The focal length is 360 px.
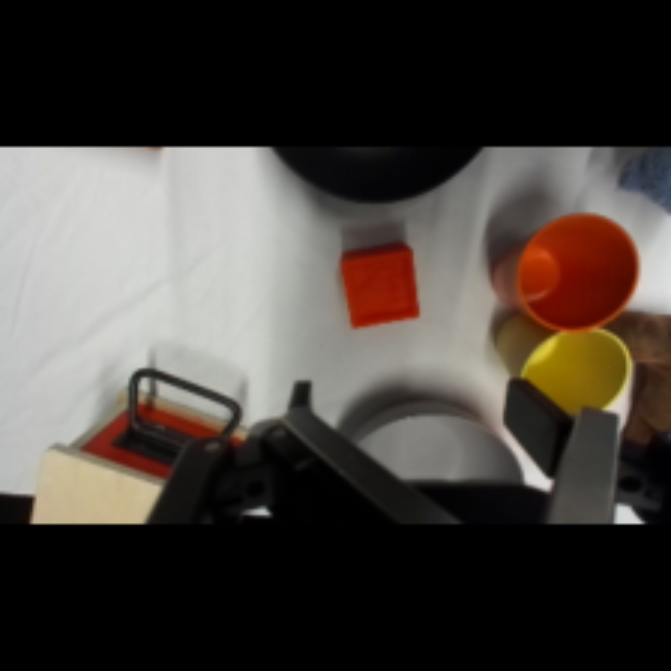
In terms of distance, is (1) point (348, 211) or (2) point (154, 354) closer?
(1) point (348, 211)

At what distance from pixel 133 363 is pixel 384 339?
25.7 cm

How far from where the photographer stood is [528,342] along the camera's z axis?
283mm

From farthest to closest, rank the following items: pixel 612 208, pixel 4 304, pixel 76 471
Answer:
1. pixel 4 304
2. pixel 612 208
3. pixel 76 471

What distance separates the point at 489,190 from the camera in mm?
309

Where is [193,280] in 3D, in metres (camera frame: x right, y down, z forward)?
(-0.135, -0.056, 0.340)

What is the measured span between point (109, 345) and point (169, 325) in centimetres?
6.8

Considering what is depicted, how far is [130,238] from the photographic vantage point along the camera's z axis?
32.8cm

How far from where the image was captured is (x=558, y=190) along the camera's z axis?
0.31 metres

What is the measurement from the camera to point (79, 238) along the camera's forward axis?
328mm

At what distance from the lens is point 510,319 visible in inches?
13.36

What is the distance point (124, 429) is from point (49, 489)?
0.219 ft

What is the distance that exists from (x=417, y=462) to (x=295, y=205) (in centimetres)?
29.3

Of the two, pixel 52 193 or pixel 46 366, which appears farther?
pixel 46 366

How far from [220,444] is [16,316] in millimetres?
382

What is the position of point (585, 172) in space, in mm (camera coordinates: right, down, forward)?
(207, -140, 302)

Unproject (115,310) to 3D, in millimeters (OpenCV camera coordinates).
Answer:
(-215, -29, 351)

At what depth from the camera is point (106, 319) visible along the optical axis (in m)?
0.35

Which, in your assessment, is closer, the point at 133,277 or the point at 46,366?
the point at 133,277

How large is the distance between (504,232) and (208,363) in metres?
0.31

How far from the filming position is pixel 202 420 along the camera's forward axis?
38.0 cm

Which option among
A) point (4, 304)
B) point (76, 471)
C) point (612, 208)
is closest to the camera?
point (76, 471)

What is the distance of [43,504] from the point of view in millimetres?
289
